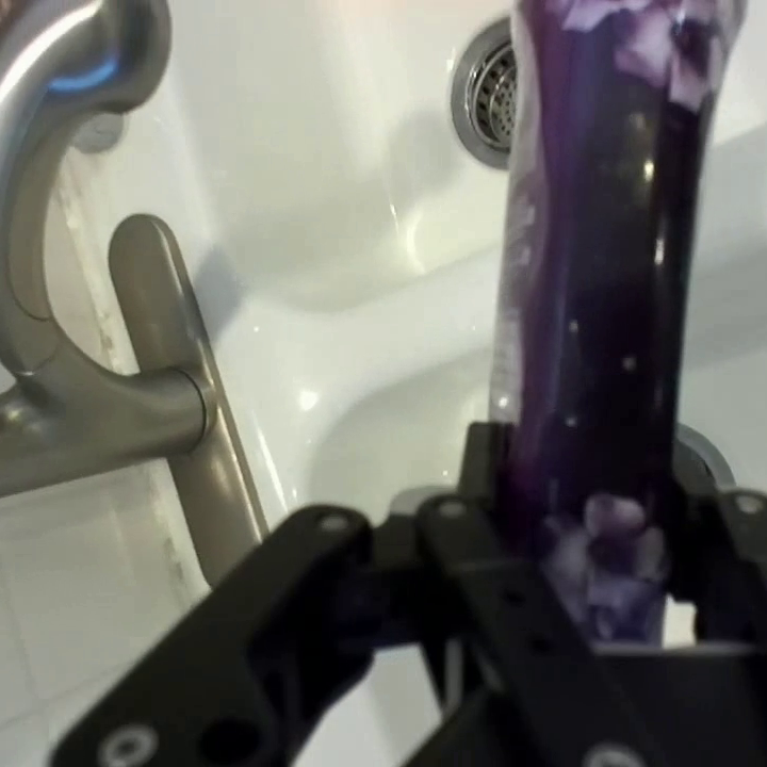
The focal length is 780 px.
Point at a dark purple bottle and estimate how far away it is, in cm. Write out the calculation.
Location: (620, 56)
Endpoints: (500, 298), (683, 322)
Span in pixels = √((683 - 500)² + (322 - 298)²) = 185 px
Real span ≈ 3.4 cm
Distance = focal length × real span / span in pixels = 780 × 3.4 / 185 = 14.3 cm
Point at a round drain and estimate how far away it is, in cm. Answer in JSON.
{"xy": [488, 70], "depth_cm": 61.8}
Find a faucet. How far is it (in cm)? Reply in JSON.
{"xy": [80, 422], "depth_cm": 41.6}
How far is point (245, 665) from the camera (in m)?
0.091
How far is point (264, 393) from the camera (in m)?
0.503
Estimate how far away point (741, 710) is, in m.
0.087
